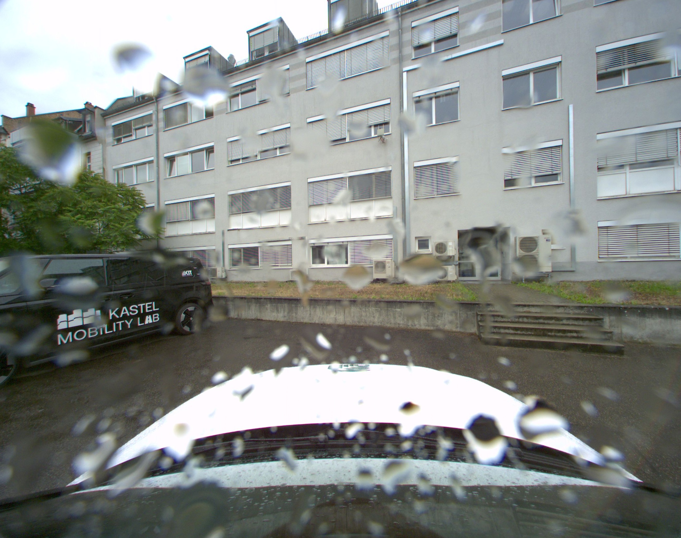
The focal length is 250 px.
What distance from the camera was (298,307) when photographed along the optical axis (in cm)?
700

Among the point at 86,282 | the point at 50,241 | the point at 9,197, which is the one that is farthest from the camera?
the point at 50,241

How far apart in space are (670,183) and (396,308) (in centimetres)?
1068

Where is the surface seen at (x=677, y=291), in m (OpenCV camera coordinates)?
(7.58, 0.55, 5.81)

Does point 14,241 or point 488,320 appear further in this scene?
point 14,241

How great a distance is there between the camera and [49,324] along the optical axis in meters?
3.93

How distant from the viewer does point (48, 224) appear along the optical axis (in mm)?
11729

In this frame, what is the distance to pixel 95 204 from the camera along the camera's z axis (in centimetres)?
1253

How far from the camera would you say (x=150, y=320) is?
17.2 ft

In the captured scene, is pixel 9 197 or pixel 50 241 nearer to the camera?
pixel 9 197

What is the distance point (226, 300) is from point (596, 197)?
13197 mm

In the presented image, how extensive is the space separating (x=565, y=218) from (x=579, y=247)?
3.73 feet

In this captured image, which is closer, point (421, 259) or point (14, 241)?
point (421, 259)

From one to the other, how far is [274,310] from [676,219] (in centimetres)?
1328

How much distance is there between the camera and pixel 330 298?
6.67 m

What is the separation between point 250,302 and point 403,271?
6.60 metres

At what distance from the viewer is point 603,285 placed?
7.46m

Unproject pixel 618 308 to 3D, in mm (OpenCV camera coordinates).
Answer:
(5036, 746, 4693)

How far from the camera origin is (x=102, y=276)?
450cm

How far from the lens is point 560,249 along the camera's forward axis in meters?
9.44

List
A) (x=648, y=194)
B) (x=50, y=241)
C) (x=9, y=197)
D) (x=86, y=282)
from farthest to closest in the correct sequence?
(x=50, y=241), (x=9, y=197), (x=648, y=194), (x=86, y=282)

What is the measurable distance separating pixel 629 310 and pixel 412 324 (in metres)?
3.87

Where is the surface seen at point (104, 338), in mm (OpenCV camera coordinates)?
(-4209, 1226, 4461)
